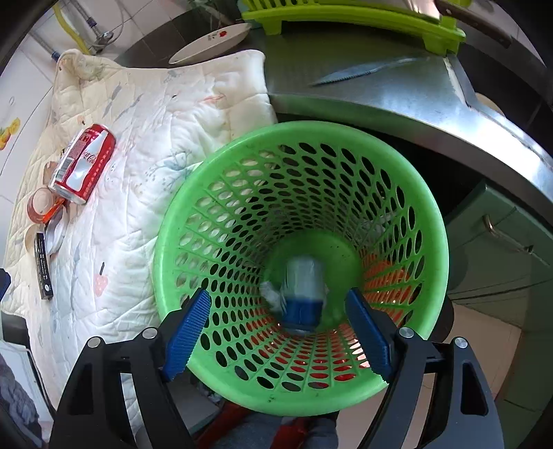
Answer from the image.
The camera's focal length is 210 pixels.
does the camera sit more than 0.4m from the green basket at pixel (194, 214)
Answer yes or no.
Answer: no
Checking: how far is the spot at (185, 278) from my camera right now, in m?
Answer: 0.215m
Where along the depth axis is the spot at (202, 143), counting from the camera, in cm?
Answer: 21.1cm
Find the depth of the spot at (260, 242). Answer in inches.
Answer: 14.4in
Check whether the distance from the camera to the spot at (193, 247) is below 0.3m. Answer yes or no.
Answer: yes
